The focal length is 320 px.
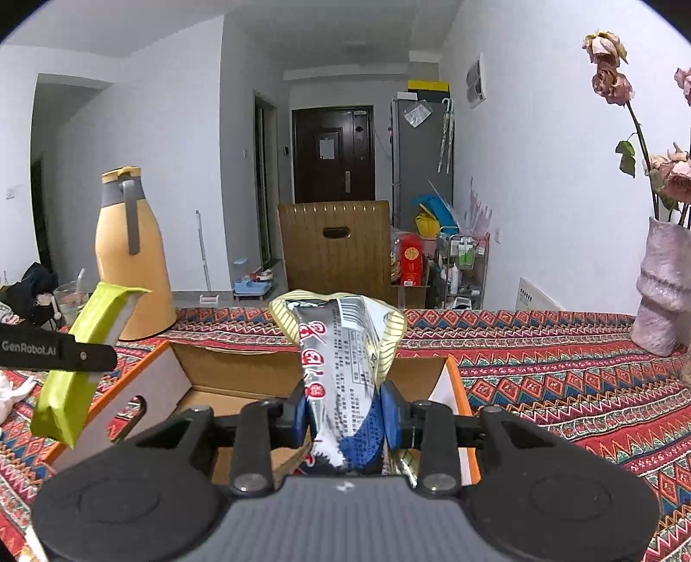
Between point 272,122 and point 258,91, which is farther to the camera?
point 272,122

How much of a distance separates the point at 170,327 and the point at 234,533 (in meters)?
0.596

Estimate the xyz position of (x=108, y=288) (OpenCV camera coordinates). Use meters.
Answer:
(-0.189, -0.019, 0.203)

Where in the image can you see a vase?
[663,285]

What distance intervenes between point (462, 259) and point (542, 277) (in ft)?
2.114

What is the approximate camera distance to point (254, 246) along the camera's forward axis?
3.254 metres

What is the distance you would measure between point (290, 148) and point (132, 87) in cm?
255.9

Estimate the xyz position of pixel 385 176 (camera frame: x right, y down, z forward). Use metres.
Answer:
(0.557, -1.946, 4.307)

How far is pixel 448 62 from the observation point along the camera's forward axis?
7.236 feet

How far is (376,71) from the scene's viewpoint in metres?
3.429

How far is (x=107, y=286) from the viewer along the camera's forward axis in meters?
0.205

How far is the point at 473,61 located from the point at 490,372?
2.259 m

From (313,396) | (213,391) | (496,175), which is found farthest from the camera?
(496,175)

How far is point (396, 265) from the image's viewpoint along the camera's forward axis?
1801mm

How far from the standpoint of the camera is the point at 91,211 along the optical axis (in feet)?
8.245

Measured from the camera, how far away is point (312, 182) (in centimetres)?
443.9

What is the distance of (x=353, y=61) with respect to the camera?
129.90 inches

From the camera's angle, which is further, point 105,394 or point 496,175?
point 496,175
